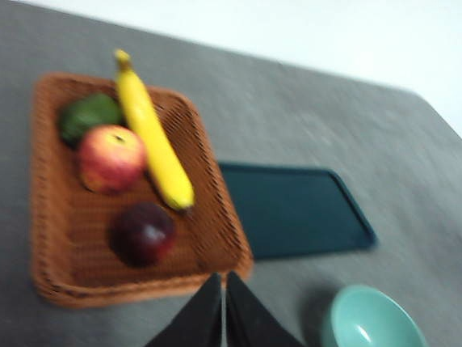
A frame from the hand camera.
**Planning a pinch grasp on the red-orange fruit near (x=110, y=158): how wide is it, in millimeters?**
about 67 mm

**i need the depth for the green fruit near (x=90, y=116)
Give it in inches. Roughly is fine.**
about 16 in

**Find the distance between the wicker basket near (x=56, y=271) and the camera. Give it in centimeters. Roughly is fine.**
about 30 cm

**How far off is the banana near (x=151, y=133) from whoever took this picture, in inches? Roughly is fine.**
about 17 in

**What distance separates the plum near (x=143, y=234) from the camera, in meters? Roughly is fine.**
about 0.34 m

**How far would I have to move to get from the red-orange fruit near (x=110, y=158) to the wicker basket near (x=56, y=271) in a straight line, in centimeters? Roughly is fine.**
about 12 cm

